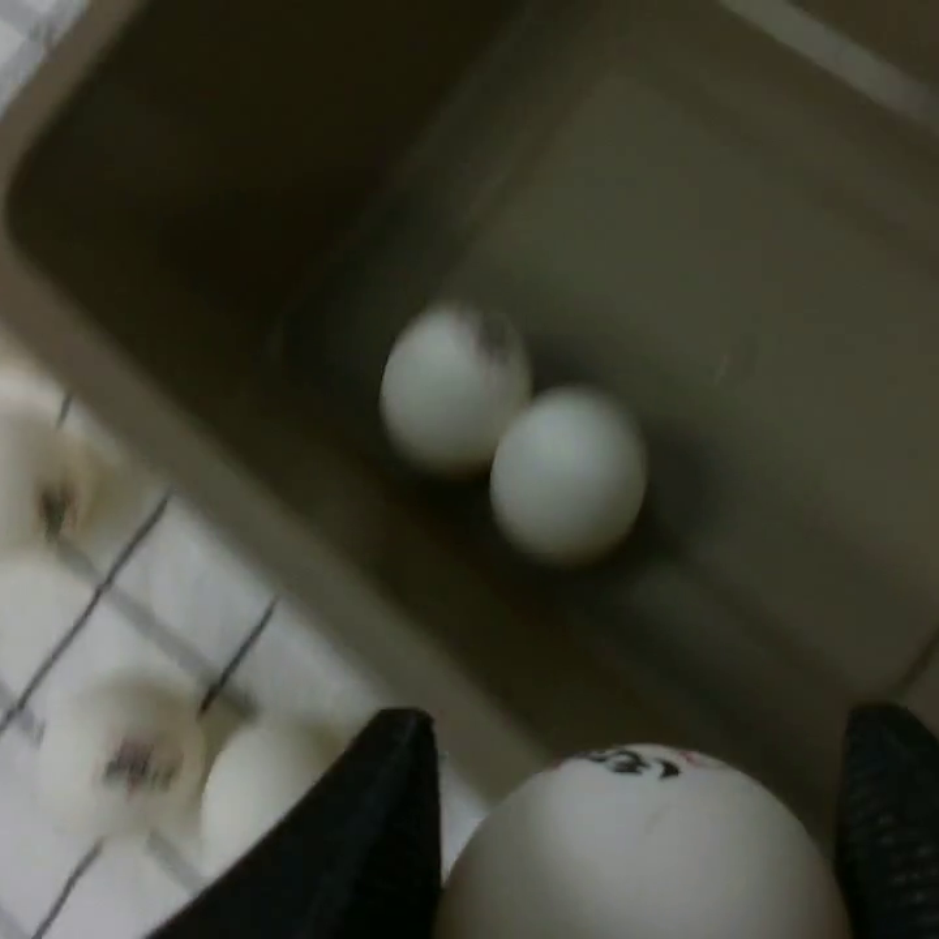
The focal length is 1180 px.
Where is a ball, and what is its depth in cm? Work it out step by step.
Pixel: (570, 461)
Edges: (537, 559), (603, 394)
Size in pixels = sqrt((603 - 537)**2 + (559 - 394)**2) = 178 px
True size ~ 4.4 cm
Depth = focal length * true size / size in pixels = 1180 * 4.4 / 178 = 29.2 cm
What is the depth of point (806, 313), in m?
0.314
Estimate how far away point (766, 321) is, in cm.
31.6
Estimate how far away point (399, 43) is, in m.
0.333
